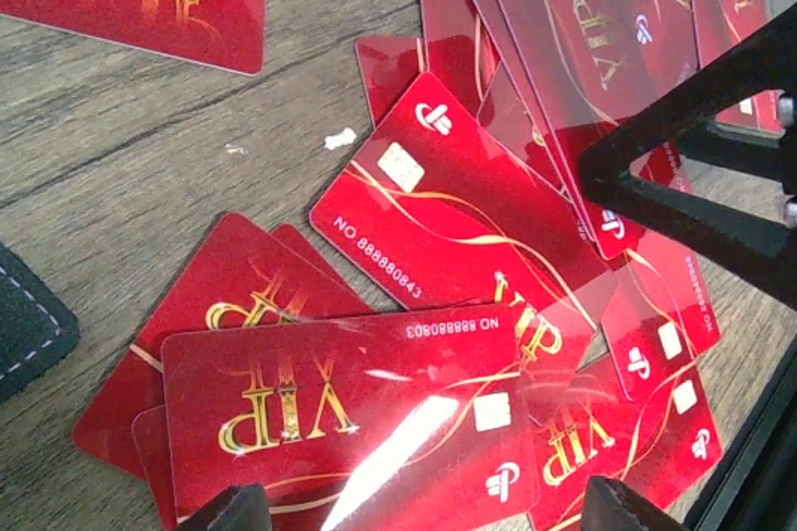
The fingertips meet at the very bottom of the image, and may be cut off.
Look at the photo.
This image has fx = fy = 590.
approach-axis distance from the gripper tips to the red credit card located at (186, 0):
0.067 m
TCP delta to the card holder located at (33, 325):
left: 0.068 m; up: 0.026 m; forward: 0.017 m
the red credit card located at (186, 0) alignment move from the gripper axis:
left: 0.051 m; up: 0.078 m
